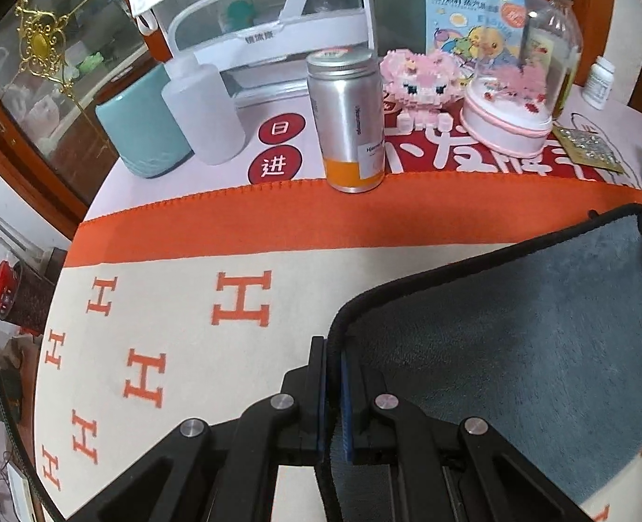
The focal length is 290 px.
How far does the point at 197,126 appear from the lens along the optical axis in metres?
0.25

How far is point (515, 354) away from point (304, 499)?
6.22 inches

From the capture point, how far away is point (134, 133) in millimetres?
248

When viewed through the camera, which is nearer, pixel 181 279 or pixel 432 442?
pixel 432 442

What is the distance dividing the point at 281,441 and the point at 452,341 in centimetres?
12.7

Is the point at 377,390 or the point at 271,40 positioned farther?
the point at 271,40

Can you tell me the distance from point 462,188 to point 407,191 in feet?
0.16

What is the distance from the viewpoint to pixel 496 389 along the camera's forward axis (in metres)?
0.14

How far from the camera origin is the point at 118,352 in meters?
0.20

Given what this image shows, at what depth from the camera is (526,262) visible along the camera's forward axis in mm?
169

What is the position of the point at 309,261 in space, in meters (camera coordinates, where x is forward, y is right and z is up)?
(0.212, -0.009, -0.001)

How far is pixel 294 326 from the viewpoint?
0.19m

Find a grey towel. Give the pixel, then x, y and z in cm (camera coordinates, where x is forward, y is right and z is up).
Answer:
(539, 330), at (14.6, 14.3, -4.4)

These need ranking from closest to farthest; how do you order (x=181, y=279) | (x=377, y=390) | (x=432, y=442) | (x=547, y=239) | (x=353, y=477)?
(x=432, y=442)
(x=377, y=390)
(x=353, y=477)
(x=547, y=239)
(x=181, y=279)

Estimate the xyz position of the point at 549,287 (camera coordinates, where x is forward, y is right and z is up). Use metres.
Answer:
(0.156, 0.162, -0.017)

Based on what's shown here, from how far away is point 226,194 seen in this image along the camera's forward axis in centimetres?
26.4

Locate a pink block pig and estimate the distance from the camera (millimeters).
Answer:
[417,83], 227 millimeters

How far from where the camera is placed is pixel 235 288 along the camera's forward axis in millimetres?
211

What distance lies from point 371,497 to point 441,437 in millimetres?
92
